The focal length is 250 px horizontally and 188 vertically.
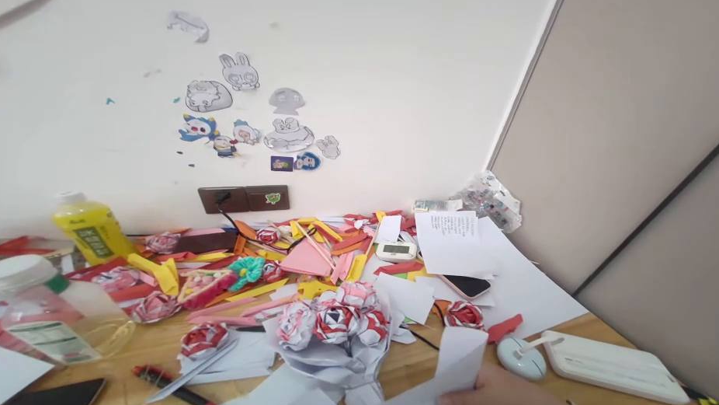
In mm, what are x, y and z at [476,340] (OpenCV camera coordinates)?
(117, 180, 250)

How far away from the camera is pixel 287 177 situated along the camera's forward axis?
56.8 cm

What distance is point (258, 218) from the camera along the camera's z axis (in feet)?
2.01

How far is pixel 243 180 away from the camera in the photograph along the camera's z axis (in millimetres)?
543

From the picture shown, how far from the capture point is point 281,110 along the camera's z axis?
0.46 m

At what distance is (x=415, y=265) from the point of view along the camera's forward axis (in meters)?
0.50

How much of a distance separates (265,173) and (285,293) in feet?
1.02

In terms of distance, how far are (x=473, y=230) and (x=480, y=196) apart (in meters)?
0.14

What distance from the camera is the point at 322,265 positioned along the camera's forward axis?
508mm

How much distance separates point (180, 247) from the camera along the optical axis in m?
0.55

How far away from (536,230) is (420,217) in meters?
0.27

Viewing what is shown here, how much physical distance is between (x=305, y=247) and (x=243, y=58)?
0.47 metres

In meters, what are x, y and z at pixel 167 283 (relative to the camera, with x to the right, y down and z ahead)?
(-0.314, 0.175, 0.456)

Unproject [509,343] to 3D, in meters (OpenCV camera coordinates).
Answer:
(0.221, 0.273, 0.366)

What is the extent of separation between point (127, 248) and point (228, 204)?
0.19 meters

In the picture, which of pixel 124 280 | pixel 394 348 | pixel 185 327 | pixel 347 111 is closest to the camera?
pixel 394 348

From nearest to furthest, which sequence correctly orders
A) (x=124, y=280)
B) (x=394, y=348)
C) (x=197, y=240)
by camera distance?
(x=394, y=348) < (x=124, y=280) < (x=197, y=240)

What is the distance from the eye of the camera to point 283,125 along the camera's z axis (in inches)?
18.72

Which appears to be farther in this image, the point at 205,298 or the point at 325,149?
the point at 325,149

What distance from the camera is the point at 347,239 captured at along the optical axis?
58.8 centimetres

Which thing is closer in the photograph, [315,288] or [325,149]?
[315,288]

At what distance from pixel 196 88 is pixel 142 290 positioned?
44.8 cm
